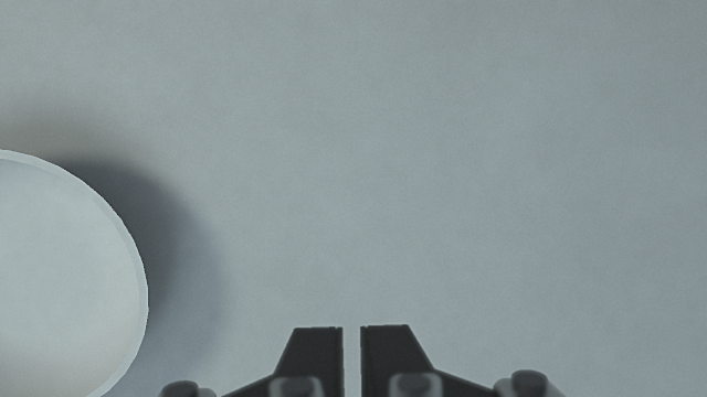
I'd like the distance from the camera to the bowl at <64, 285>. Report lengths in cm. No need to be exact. 23 cm
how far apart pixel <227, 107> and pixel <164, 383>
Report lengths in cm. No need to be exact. 11 cm
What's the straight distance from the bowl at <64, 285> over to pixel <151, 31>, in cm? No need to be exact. 10 cm
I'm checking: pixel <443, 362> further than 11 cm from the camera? yep
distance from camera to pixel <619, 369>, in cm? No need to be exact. 24 cm
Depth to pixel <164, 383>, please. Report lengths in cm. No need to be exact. 24 cm
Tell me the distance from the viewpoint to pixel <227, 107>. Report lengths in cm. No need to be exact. 22 cm
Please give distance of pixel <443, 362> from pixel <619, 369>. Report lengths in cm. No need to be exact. 7 cm
